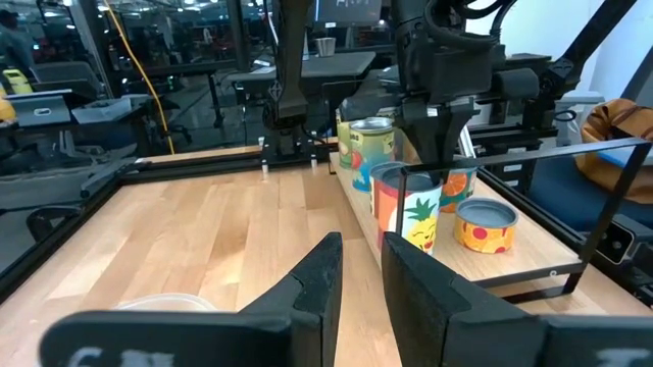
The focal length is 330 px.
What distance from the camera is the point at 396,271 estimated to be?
86mm

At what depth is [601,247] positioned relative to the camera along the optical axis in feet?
1.26

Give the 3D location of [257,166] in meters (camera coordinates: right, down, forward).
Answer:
(-0.158, -0.044, 0.726)

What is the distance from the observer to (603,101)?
4.073ft

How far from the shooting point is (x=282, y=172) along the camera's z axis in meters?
0.70

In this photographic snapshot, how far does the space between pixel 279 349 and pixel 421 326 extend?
0.04 meters

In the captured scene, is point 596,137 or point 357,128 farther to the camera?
point 596,137

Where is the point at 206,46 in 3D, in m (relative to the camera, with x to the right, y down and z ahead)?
(-1.206, -1.380, 3.223)

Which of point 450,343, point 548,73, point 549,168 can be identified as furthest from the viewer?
point 549,168

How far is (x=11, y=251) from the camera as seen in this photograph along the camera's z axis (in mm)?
2002

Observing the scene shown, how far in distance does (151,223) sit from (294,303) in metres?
0.57

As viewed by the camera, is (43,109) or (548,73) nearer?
(548,73)

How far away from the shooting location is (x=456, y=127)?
0.31m

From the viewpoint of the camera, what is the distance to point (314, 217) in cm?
53.4

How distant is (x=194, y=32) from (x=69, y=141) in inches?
58.18

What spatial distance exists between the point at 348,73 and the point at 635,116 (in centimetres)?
95.8

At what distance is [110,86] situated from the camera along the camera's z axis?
9.794 feet

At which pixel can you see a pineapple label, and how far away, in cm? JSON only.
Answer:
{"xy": [408, 208], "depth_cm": 31.3}
